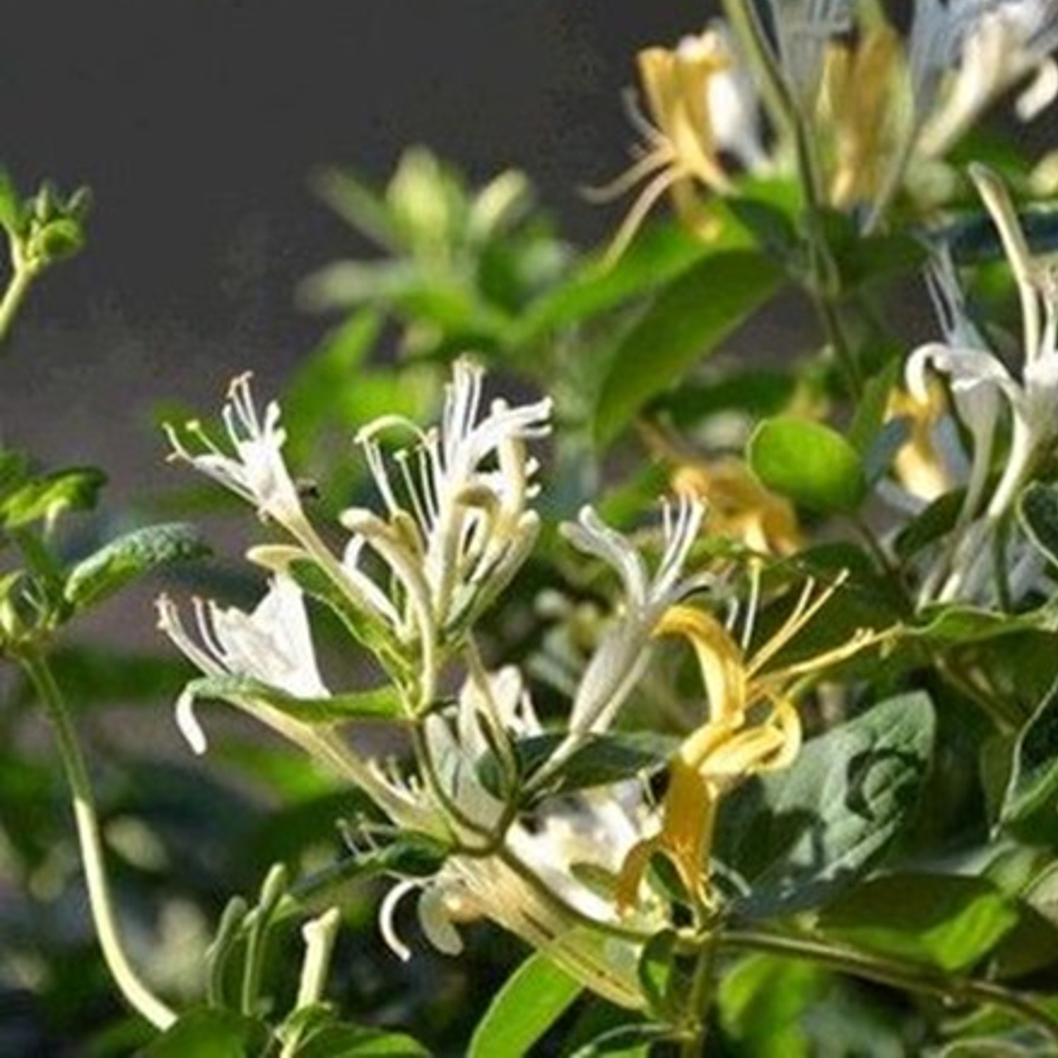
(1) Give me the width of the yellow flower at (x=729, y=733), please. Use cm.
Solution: 2.6 centimeters
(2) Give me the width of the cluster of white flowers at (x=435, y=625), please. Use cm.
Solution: 7.5 centimeters
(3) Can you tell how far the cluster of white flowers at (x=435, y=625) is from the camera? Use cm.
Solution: 68.7 centimeters
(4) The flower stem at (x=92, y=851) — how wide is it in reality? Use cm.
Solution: 0.3 centimeters
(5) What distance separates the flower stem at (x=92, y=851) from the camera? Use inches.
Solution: 29.5 inches
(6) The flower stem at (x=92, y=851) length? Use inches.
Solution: 2.3 inches
